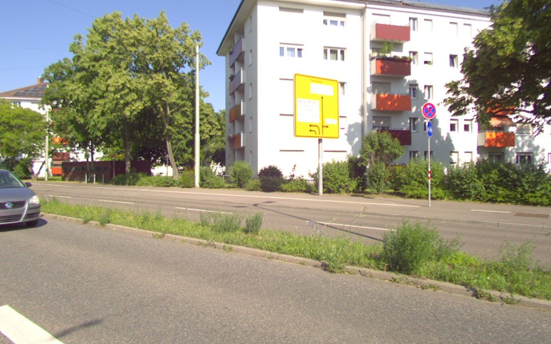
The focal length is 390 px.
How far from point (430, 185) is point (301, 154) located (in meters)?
13.9

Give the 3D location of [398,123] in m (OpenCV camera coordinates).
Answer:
(9.82, -3.81, 31.77)

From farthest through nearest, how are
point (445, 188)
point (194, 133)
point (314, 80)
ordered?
point (194, 133), point (314, 80), point (445, 188)

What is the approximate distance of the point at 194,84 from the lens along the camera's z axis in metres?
29.3

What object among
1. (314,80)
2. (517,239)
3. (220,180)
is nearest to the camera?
(517,239)

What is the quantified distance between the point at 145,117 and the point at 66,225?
82.4ft

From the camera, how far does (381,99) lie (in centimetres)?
3028

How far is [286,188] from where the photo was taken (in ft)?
71.7

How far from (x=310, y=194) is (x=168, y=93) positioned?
38.8 ft

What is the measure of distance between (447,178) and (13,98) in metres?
76.4

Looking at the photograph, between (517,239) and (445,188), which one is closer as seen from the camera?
(517,239)

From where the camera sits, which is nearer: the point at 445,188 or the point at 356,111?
the point at 445,188

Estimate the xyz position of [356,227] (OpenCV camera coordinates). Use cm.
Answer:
(214, 143, 1058)

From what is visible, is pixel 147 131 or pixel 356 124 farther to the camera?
pixel 147 131

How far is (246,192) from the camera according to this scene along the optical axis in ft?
79.4

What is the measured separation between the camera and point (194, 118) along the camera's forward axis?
29083 millimetres

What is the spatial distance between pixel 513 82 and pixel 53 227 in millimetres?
20414

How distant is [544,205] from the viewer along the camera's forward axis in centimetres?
1445

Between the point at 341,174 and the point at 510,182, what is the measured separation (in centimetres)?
723

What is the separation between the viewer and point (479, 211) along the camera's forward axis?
45.4 ft

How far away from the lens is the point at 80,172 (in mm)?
43635

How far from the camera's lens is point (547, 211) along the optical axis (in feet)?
43.9

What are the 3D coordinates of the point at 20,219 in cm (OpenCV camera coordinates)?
(-647, 116, 985)
